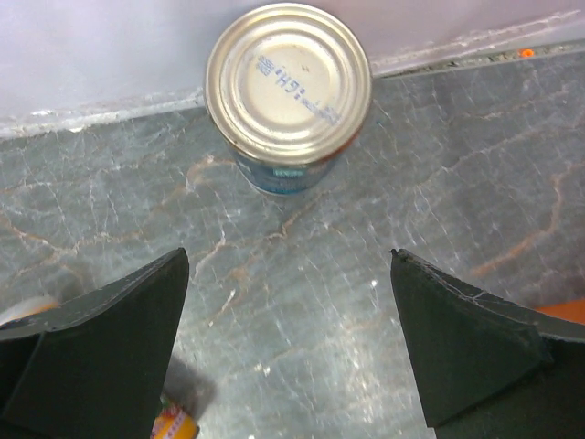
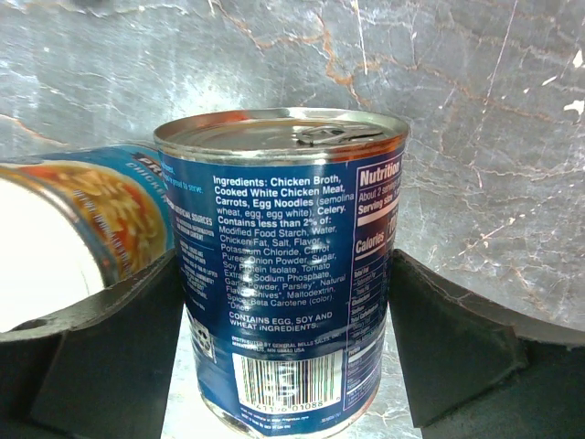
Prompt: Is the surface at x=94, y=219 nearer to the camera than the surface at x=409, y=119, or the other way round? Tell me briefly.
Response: It looks like the surface at x=94, y=219 is nearer.

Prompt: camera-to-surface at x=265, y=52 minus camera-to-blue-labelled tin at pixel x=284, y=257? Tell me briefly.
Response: 10 cm behind.

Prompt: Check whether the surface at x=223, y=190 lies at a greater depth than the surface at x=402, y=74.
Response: No

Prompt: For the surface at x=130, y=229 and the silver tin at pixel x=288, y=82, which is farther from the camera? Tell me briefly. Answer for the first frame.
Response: The surface at x=130, y=229 is more distant.

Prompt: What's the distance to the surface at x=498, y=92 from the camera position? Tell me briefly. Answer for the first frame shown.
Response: Depth: 29 cm.

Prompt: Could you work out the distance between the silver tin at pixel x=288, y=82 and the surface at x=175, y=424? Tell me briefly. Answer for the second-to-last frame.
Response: Somewhere around 23 cm.

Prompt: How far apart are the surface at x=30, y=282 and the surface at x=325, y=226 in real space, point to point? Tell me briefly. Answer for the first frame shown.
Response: 23 cm

